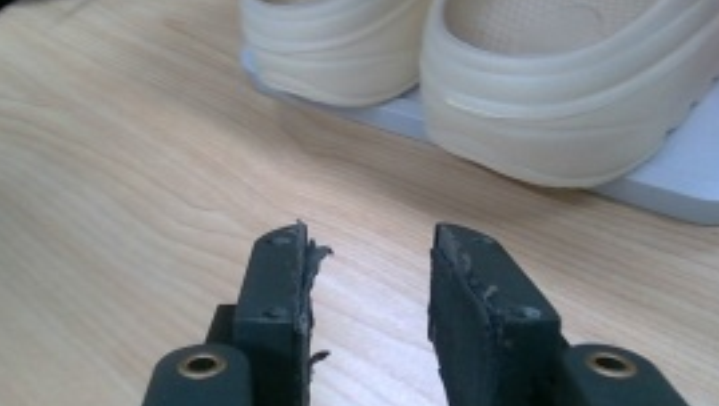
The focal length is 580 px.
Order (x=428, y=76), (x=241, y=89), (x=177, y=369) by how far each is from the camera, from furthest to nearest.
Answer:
(x=241, y=89) → (x=428, y=76) → (x=177, y=369)

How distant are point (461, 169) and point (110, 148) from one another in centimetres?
18.2

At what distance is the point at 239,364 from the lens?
70 mm

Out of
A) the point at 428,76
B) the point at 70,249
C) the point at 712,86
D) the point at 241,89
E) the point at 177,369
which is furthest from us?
the point at 241,89

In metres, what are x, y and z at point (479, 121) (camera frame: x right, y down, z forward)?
(0.038, -0.026, 0.190)

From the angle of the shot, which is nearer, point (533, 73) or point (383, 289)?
point (533, 73)

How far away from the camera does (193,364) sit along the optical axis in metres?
0.071

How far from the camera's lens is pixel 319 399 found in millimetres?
189

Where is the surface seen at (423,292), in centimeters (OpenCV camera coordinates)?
(2.3, 3.2, 20.7)

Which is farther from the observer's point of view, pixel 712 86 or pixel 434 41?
pixel 712 86

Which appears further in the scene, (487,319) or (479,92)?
(479,92)

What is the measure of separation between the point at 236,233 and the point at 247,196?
0.021 metres

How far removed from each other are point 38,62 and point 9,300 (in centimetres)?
19.4

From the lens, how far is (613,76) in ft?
0.575

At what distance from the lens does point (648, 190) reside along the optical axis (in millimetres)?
204

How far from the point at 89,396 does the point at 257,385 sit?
0.165m

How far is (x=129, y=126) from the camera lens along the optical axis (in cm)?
30.8

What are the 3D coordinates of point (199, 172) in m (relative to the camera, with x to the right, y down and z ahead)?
(-0.076, -0.014, 0.273)

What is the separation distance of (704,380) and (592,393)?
132 millimetres

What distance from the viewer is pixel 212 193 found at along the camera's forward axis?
0.262 meters

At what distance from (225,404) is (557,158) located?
0.153 meters

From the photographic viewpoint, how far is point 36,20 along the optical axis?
41.5 centimetres

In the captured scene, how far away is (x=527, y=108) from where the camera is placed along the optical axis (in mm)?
181
